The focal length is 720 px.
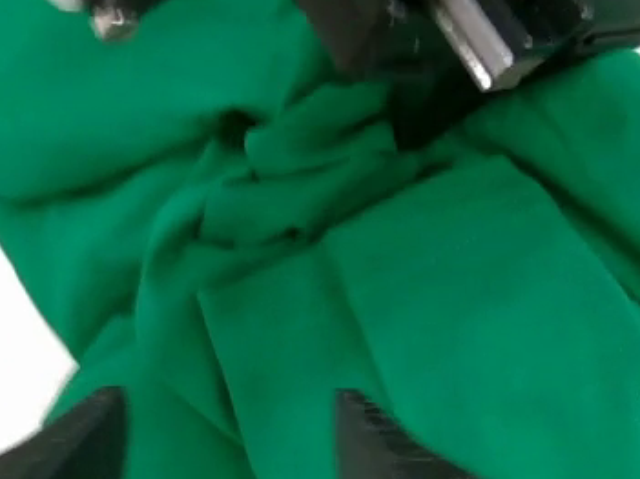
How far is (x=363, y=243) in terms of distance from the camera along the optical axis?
0.224 meters

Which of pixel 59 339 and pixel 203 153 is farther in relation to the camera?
pixel 59 339

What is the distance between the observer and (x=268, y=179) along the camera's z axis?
22.2 cm

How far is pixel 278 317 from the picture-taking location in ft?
0.723

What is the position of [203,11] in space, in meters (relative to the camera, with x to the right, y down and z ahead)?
(-0.045, -0.086, 0.279)

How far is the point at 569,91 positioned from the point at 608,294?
64 mm

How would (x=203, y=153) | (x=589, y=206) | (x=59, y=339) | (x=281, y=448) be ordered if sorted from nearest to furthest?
(x=281, y=448)
(x=589, y=206)
(x=203, y=153)
(x=59, y=339)

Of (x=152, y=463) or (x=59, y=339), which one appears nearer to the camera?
(x=152, y=463)

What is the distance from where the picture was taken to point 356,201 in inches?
8.84

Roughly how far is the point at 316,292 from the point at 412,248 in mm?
33

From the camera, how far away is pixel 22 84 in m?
0.277

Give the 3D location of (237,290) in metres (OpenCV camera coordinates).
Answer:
(-0.026, 0.016, 0.221)

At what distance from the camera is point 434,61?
0.161 metres

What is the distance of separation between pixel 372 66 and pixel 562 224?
116 millimetres

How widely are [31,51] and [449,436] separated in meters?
0.214

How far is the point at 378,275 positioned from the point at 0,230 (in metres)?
0.160

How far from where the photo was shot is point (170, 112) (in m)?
0.254

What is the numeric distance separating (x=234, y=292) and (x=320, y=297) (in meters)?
0.027

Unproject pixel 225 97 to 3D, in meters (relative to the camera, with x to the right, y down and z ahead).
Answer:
(-0.033, -0.048, 0.249)

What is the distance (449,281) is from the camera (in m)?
0.224

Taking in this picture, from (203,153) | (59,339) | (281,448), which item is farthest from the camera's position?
(59,339)

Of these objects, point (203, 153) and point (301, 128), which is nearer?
point (301, 128)

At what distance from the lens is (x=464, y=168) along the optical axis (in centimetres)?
23.3
